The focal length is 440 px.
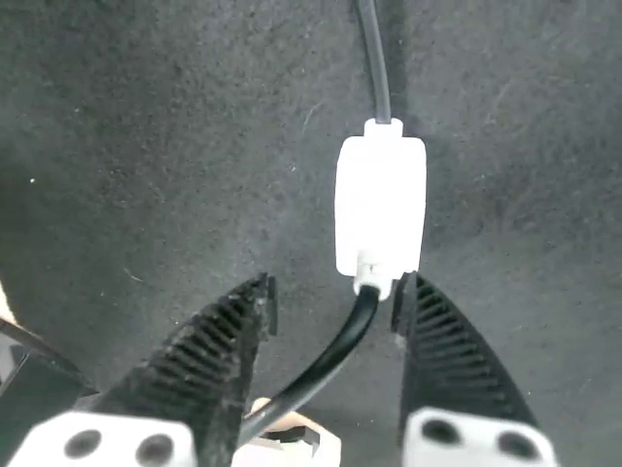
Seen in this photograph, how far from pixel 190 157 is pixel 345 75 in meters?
0.06

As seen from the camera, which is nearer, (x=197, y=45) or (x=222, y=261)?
(x=197, y=45)

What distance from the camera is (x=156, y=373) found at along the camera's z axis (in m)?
0.09

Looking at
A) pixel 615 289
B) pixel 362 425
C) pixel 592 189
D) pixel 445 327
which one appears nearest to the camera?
pixel 445 327

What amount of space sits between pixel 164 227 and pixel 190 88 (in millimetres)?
62

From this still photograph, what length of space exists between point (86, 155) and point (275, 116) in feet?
0.24

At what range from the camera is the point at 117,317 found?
0.22 meters

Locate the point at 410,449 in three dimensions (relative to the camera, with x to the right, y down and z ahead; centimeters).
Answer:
(1.7, 3.6, 7.2)

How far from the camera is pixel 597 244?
0.565 ft

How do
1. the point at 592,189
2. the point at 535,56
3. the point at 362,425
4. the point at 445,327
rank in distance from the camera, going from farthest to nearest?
the point at 362,425
the point at 592,189
the point at 535,56
the point at 445,327

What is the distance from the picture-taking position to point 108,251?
0.640ft

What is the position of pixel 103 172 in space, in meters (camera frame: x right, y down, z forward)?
(-0.077, -0.021, 0.170)

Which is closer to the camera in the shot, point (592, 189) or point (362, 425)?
point (592, 189)

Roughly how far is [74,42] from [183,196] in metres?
0.06

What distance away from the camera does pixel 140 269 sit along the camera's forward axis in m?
0.20

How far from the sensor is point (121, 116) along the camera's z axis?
0.508ft

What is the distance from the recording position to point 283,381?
23.9 centimetres

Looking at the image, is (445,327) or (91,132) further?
(91,132)

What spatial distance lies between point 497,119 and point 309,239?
8.1cm

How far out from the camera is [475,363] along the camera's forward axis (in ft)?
0.31

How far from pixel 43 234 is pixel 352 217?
5.47 inches

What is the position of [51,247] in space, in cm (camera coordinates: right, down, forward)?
(-11.3, 0.9, 19.7)

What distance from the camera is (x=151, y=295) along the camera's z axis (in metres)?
0.21
